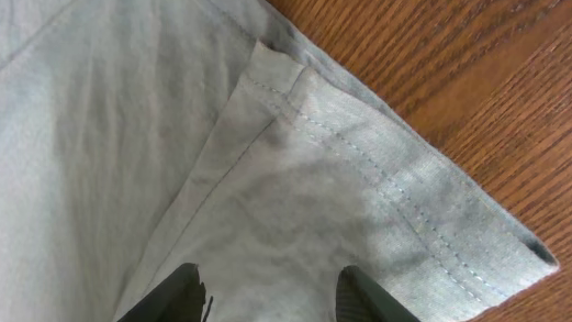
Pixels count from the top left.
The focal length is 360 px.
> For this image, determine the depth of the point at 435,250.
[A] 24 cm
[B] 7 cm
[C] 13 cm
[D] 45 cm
[C] 13 cm
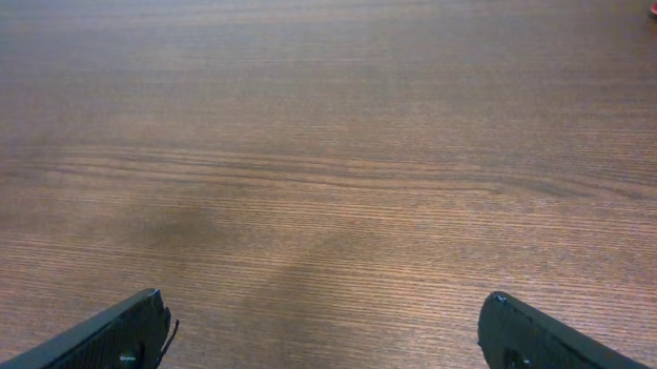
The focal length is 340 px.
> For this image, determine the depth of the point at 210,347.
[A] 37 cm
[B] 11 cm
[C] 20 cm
[C] 20 cm
